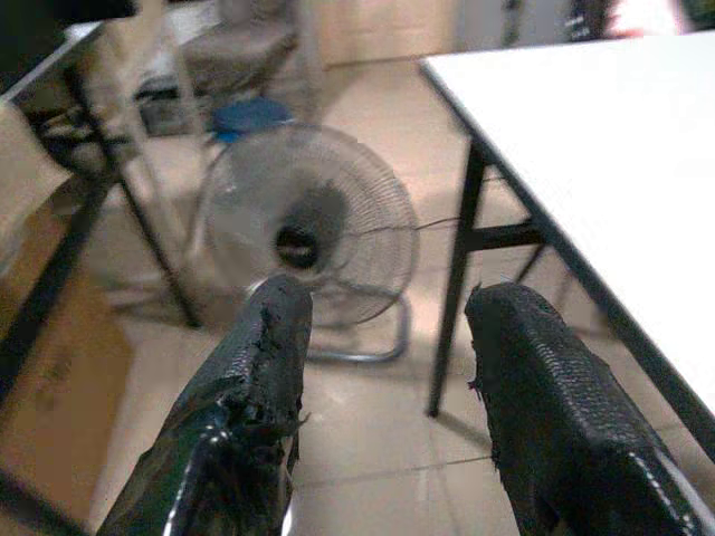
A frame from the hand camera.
Estimate the distance between the camera and pixel 380,379.
Answer: 954 mm
Not the pixel distance, the real one: how far is pixel 483,334 from pixel 30,95?
Answer: 639 mm
Pixel 385,414 vs pixel 49,172: is the first one farther from the camera? Reply YES or NO.
Answer: YES
I need to know if pixel 483,334 is closer than 59 mm to the camera. Reply YES or NO.
Answer: NO
How far back from the lens is pixel 336,493?
Answer: 811 mm
Depth of pixel 289,271 from the viewer?
Answer: 869 mm
How far off is pixel 30,95 from whoever took this picture?
Answer: 533 mm
Estimate the real-world distance between pixel 289,271 and pixel 385,414.
Answer: 339 mm
